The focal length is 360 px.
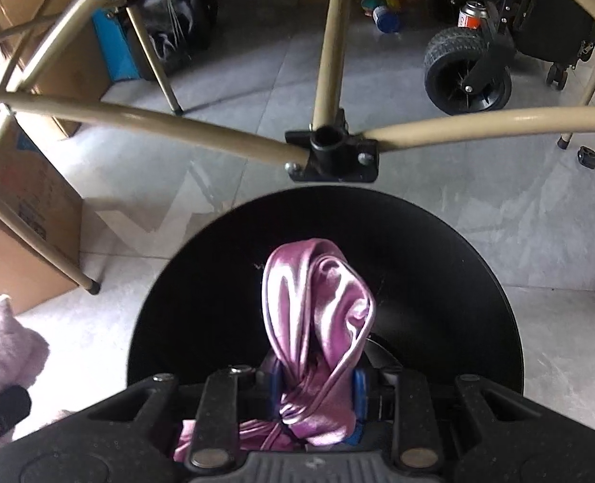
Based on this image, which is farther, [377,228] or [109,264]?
[109,264]

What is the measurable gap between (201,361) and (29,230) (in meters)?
0.339

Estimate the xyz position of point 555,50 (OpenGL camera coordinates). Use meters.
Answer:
(0.570, 0.450, -0.558)

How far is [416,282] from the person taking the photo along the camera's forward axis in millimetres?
251

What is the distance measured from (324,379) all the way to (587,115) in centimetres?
17.0

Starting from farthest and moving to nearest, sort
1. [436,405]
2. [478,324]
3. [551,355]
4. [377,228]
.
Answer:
[551,355] > [377,228] > [478,324] > [436,405]

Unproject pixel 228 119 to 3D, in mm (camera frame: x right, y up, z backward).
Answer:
(-145, 254, -698)

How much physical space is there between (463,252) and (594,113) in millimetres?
111

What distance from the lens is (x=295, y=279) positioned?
121 mm

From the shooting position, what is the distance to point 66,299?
21.10 inches

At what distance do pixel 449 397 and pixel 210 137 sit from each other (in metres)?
0.160

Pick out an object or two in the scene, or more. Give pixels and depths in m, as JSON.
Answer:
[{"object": "frame joint", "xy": [331, 154], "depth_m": 0.176}, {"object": "wheeled cart", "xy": [466, 66], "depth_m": 0.533}, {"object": "shiny pink satin cloth", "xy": [316, 307], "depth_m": 0.120}, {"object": "black bin", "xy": [435, 268], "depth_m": 0.223}]

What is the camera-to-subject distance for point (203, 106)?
735 mm

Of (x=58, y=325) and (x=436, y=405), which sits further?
(x=58, y=325)

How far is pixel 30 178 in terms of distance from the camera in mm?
469

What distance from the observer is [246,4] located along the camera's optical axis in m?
1.014

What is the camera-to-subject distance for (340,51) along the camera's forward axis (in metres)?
0.200

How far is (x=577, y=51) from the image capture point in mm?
545
